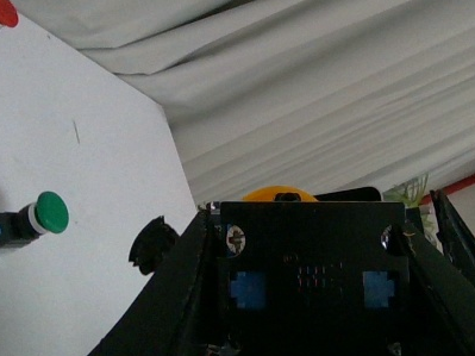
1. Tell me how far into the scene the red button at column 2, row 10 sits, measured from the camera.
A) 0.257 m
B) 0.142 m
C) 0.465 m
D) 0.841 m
C
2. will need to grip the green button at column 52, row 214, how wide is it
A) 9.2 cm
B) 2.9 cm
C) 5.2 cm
B
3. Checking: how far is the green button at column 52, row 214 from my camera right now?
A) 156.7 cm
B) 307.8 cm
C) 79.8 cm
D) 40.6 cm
D
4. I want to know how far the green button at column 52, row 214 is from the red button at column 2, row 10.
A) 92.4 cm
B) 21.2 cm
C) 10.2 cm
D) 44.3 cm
B
